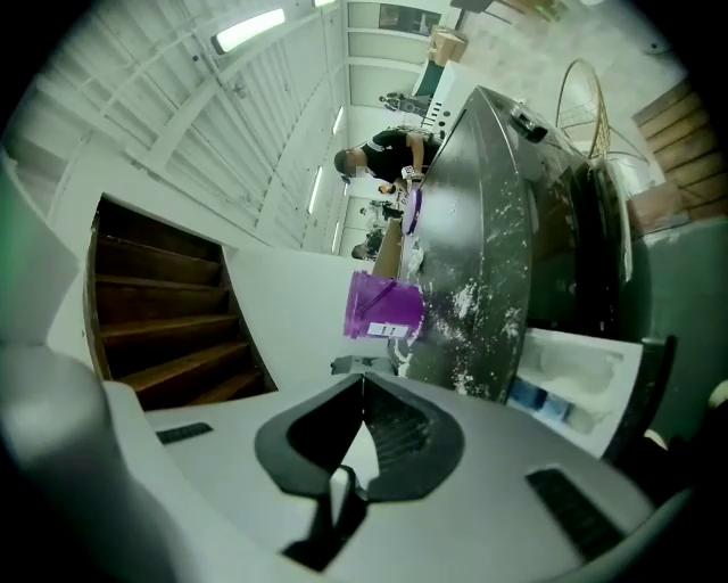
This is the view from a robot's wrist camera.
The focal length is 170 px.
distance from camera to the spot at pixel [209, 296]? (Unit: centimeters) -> 116.8
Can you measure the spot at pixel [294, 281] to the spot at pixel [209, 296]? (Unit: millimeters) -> 762
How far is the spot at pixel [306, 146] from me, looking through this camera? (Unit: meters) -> 2.788
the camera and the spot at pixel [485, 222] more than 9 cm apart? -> Yes.
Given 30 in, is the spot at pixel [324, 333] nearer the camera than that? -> No.
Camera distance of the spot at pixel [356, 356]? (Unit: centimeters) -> 125.7
